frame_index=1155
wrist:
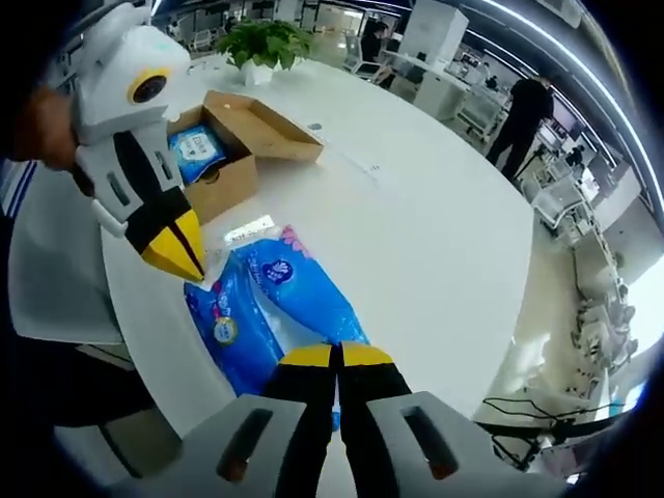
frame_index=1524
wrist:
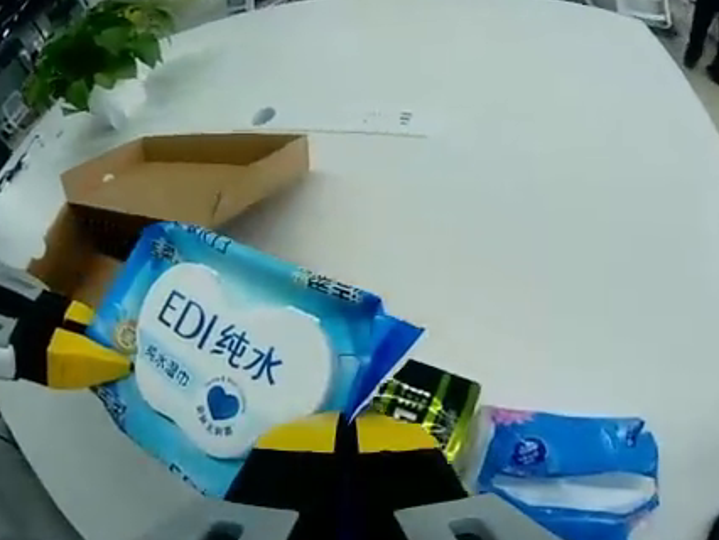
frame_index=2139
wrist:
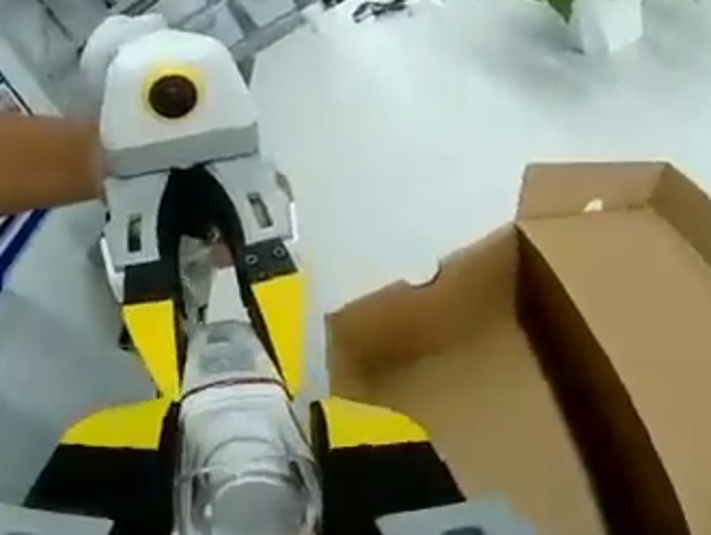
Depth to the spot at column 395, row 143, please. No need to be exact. Somewhere near 63 centimetres.
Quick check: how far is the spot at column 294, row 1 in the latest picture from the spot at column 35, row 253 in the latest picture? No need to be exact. I'd say 186 centimetres.
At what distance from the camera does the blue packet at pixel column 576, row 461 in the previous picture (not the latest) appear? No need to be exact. Estimated at 15 centimetres.
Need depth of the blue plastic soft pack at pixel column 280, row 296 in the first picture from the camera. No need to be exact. 12 centimetres.
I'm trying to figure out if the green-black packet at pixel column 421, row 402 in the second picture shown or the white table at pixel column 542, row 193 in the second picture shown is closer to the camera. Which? It looks like the green-black packet is nearer.
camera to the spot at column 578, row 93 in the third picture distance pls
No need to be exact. Approximately 50 centimetres.
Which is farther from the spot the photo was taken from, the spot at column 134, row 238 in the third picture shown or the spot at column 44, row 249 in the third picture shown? I'd go with the spot at column 44, row 249 in the third picture shown.
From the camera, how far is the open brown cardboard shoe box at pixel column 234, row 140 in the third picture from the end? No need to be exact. That's 33 centimetres.
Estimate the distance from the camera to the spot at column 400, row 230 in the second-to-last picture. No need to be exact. The depth is 32 centimetres.
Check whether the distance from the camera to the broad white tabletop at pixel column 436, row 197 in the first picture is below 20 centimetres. nope
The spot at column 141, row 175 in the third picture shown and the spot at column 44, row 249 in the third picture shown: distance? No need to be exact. About 184 centimetres, straight-line.
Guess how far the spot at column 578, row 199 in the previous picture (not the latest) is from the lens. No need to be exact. About 30 centimetres from the camera.
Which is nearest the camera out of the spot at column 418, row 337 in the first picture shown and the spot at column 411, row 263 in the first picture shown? I'd say the spot at column 418, row 337 in the first picture shown.
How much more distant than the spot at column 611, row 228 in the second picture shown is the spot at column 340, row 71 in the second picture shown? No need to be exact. That's about 23 centimetres.
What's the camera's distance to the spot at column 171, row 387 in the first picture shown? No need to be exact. That's 19 centimetres.
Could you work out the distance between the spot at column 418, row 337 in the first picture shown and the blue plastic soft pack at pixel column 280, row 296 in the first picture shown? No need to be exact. roughly 26 centimetres
